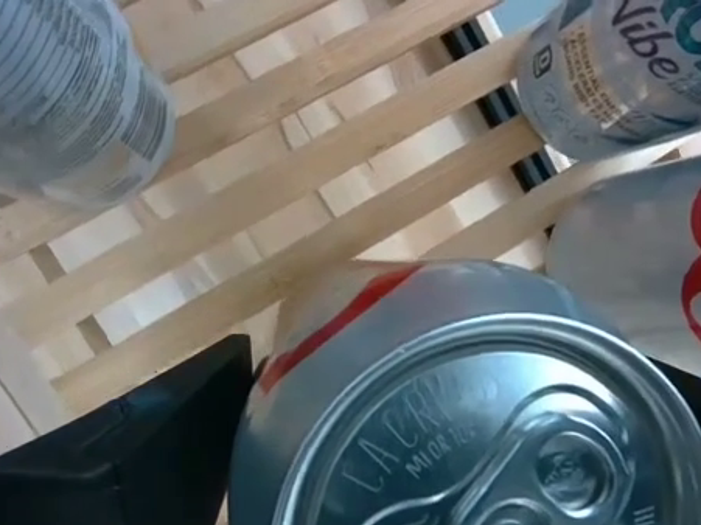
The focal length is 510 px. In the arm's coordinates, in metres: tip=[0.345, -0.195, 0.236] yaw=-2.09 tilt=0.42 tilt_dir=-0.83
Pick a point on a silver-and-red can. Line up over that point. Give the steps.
Silver-and-red can: at (482, 443)
Spot straight below the gripper: (426, 360)
Offset right in the image ~ -0.002 m
Offset up in the image ~ -0.004 m
Image right, in the arm's axes = (cos(yaw), sin(yaw)) = (cos(-2.09), sin(-2.09)) = (-0.496, -0.868)
Image up, in the arm's axes = (-sin(yaw), cos(yaw)) = (0.868, -0.496)
Move = offset right * image right + offset up * image up = -0.002 * (-0.496, -0.868) + (-0.004) * (0.868, -0.496) = (-0.002, 0.004) m
Goal = tip + move = (0.345, -0.195) + (-0.002, 0.004) = (0.343, -0.191) m
Length of the move = sqrt((-0.002)**2 + 0.004**2) = 0.004 m
Lined up to begin with (within 0.02 m)? 0.004 < 0.02, so yes
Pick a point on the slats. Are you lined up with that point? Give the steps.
Slats: at (272, 202)
Spot straight below the gripper: (426, 360)
Offset right in the image ~ -0.037 m
Offset up in the image ~ 0.045 m
Image right, in the arm's axes = (cos(yaw), sin(yaw)) = (cos(-2.09), sin(-2.09)) = (-0.496, -0.868)
Image up, in the arm's axes = (-sin(yaw), cos(yaw)) = (0.868, -0.496)
Move = offset right * image right + offset up * image up = -0.037 * (-0.496, -0.868) + 0.045 * (0.868, -0.496) = (0.057, 0.010) m
Goal = tip + move = (0.345, -0.195) + (0.057, 0.010) = (0.402, -0.185) m
Length of the move = sqrt(0.057**2 + 0.010**2) = 0.058 m
Lined up (within 0.02 m)? 0.058 >= 0.02, so no
